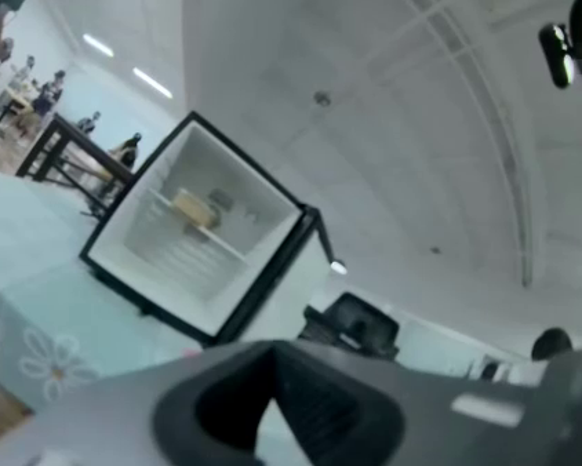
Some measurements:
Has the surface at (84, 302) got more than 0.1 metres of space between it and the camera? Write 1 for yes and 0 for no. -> 1
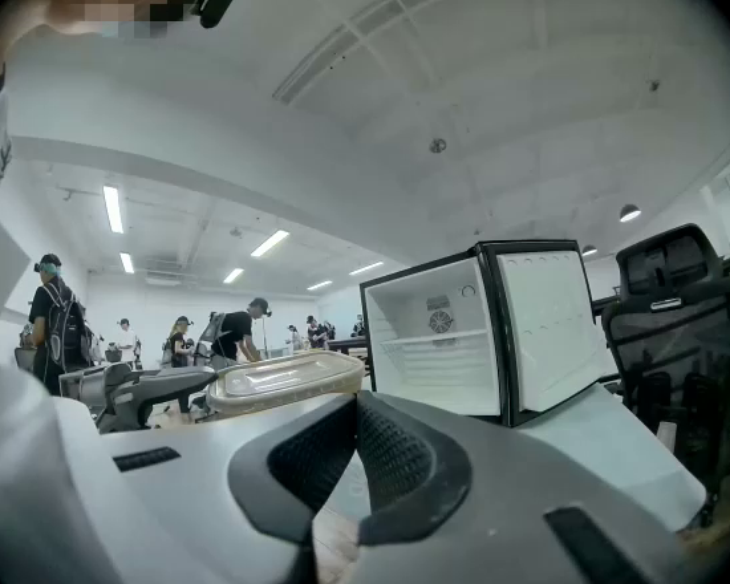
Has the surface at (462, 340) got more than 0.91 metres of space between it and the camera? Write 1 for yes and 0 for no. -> 0
